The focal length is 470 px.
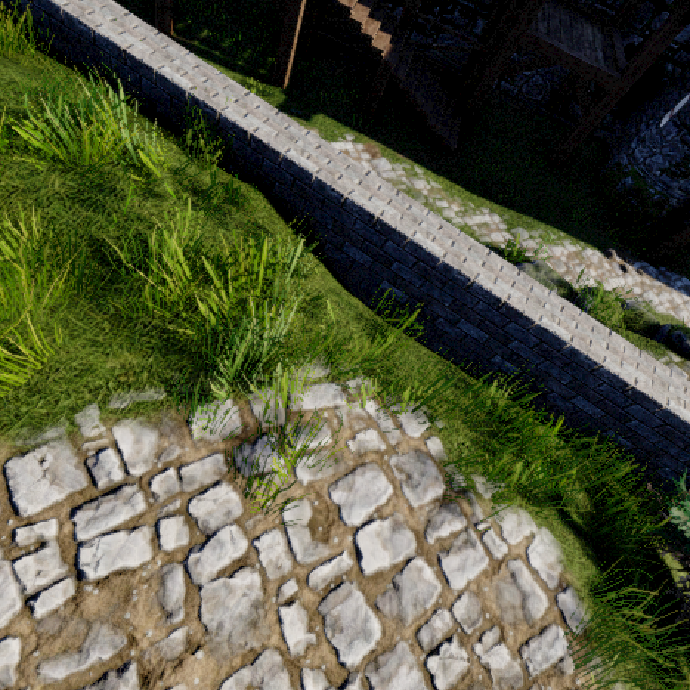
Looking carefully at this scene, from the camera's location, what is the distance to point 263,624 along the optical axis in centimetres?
284

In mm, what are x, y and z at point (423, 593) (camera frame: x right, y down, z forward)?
(504, 1561, 3160)

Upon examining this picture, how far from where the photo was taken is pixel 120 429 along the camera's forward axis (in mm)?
3032

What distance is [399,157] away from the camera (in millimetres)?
11613

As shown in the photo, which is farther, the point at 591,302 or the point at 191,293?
the point at 591,302

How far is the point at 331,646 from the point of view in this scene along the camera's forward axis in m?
2.89

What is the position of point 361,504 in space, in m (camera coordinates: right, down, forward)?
(0.11, 1.05, 3.28)

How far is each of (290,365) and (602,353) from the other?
3.14 metres

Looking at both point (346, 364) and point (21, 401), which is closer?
point (21, 401)

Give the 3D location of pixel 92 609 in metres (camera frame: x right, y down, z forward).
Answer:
(-1.30, 1.35, 2.64)

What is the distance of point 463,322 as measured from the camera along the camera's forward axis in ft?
16.7

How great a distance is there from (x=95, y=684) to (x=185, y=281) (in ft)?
7.03

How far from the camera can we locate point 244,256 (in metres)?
4.05

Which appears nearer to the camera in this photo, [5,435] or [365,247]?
[5,435]

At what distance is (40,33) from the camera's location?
16.0 feet

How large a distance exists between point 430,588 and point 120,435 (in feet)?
7.16

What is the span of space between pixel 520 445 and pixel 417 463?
1103 mm

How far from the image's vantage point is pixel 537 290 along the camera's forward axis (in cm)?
474

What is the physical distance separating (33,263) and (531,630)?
4.04 metres

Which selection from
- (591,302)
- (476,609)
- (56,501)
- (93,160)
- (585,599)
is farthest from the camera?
(591,302)

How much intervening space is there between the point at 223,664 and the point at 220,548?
548 mm

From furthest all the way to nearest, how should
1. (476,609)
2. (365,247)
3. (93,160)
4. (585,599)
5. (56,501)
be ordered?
(365,247)
(93,160)
(585,599)
(476,609)
(56,501)

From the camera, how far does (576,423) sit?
542 cm
